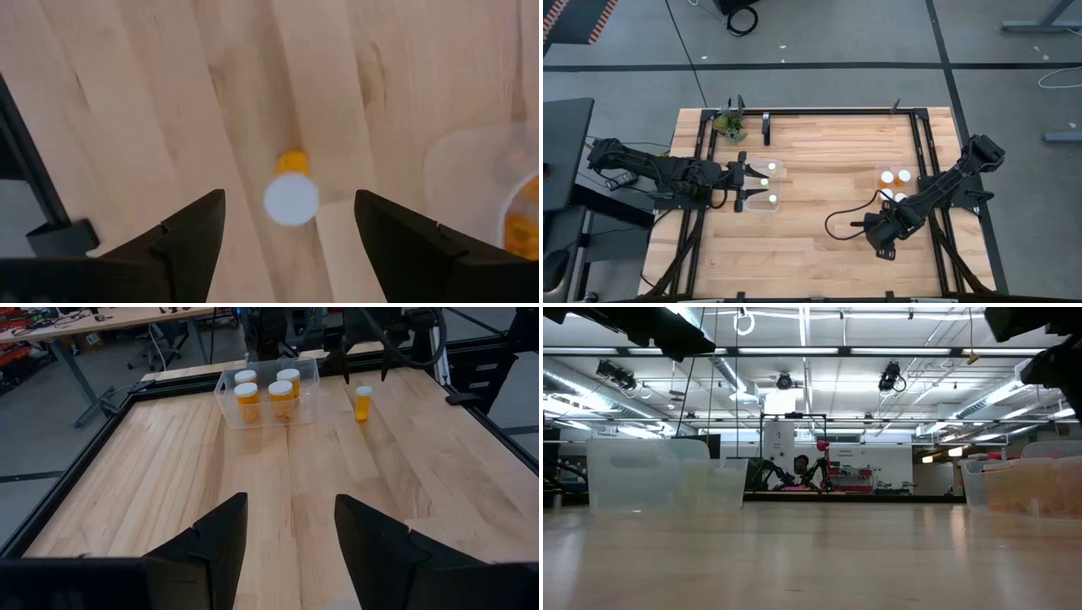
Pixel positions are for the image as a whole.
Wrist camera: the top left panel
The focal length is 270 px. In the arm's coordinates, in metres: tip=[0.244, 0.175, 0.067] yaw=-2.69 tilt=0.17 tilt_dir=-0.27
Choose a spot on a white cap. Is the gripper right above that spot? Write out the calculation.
White cap: pixel (292, 199)
Where the gripper would land: (296, 183)
Error right in the image ≈ -0.002 m
Error up in the image ≈ -0.008 m
Image right, in the arm's axes = (cos(yaw), sin(yaw)) = (cos(-2.69), sin(-2.69)) = (-0.900, -0.436)
Image up, in the arm's axes = (-sin(yaw), cos(yaw)) = (0.436, -0.900)
Move = error right × image right + error up × image up = -0.002 × (-0.900, -0.436) + (-0.008) × (0.436, -0.900) = (-0.002, 0.008) m
Goal = tip + move = (0.244, 0.175) + (-0.002, 0.008) = (0.242, 0.183) m
Distance to move = √((-0.002)² + 0.008²) = 0.008 m
Lined up (within 0.02 m)? 0.008 < 0.02, so yes
